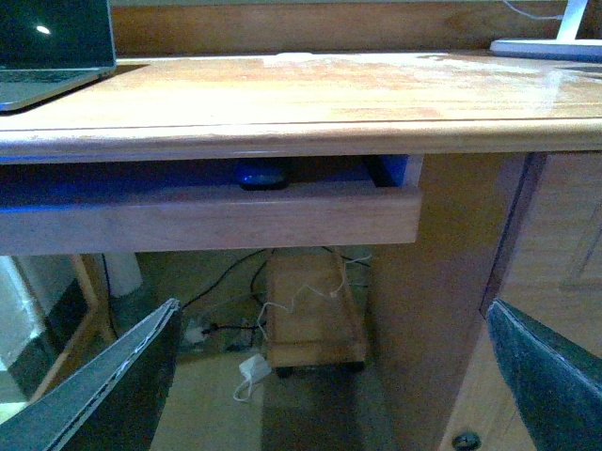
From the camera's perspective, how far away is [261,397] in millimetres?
1119

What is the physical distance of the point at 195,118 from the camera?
0.30 m

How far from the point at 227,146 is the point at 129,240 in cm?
12.8

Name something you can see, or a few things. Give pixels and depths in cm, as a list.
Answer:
- sliding shelf (189, 221): 32.4 cm

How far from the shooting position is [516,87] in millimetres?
411

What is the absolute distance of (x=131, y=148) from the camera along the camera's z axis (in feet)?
0.93

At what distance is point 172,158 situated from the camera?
11.52 inches

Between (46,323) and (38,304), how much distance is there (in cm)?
7.1

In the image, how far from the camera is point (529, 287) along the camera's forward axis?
392 millimetres

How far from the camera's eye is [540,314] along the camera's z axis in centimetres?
41.4

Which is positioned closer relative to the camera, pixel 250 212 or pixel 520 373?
pixel 520 373

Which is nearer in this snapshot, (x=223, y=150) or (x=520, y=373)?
(x=520, y=373)

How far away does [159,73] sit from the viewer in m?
0.53

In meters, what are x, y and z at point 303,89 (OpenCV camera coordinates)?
(0.002, -0.152, 0.404)

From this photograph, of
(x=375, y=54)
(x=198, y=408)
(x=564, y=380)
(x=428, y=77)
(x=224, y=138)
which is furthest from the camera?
(x=198, y=408)

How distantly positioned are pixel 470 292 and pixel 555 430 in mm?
412

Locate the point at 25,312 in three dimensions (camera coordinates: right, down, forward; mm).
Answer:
(-809, 242, 1089)

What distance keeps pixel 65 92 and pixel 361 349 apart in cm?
103.0
